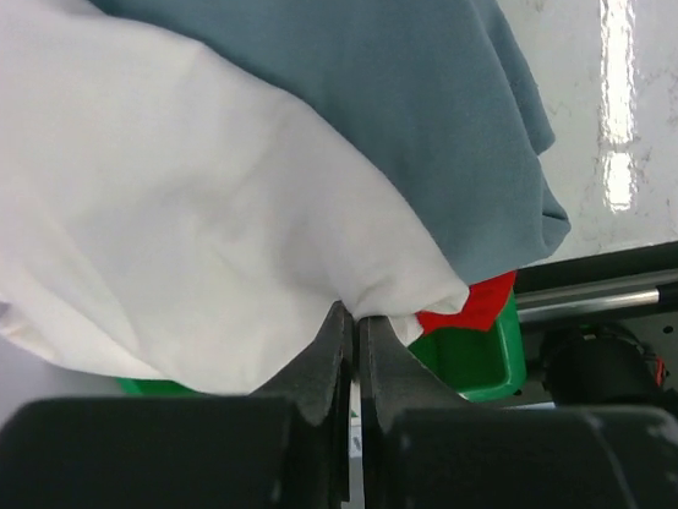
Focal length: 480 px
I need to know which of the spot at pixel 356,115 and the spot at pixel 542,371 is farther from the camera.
The spot at pixel 542,371.
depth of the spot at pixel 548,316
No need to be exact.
12 in.
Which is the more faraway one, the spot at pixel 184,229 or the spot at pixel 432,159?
The spot at pixel 184,229.
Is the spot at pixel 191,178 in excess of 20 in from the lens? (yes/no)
No.
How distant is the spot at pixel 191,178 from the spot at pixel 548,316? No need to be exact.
10 in.
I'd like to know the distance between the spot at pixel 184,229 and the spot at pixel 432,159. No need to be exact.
4 in.
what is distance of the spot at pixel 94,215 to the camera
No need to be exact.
8 in.
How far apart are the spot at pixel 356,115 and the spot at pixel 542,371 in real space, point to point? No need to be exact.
10 in.
